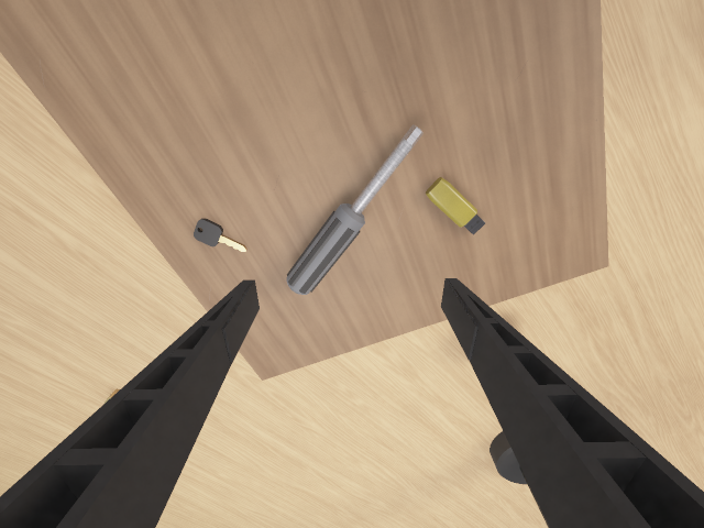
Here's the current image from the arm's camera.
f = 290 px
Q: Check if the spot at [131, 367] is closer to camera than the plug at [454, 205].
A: Nope.
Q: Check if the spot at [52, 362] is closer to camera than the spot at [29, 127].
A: Nope.
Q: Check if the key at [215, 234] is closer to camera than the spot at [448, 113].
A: Nope.
